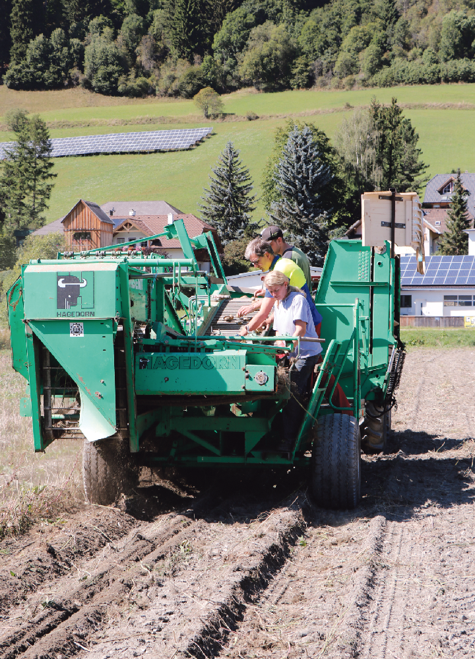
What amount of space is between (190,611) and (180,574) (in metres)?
0.71

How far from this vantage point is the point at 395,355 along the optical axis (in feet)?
28.9

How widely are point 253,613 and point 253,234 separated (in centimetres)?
5017

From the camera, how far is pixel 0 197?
63.7 metres

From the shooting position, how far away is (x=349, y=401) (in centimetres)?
805

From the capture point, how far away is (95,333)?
5477 millimetres

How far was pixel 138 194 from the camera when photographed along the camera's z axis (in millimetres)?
71062

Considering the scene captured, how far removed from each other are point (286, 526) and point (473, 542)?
147 cm

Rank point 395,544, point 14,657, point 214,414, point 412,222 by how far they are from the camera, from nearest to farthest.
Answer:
point 14,657
point 395,544
point 214,414
point 412,222

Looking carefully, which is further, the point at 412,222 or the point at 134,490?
the point at 412,222

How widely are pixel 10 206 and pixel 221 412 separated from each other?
6510 cm

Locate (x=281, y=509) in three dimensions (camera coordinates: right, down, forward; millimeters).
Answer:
(392, 1608, 6270)

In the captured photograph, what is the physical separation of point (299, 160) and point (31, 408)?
4940cm

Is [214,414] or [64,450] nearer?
[214,414]

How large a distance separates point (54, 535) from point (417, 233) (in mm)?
5359

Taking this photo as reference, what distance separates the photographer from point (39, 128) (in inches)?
2921

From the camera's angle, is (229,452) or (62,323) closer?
(62,323)

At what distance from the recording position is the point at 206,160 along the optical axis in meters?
77.1

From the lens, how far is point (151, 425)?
6.36 m

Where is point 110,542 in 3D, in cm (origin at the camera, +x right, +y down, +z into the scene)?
(-100, 168, 553)

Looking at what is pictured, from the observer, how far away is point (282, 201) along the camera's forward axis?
53031 mm

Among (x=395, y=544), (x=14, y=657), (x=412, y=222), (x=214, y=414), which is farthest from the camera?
(x=412, y=222)

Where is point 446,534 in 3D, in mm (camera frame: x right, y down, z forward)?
(1713, 1676, 5734)
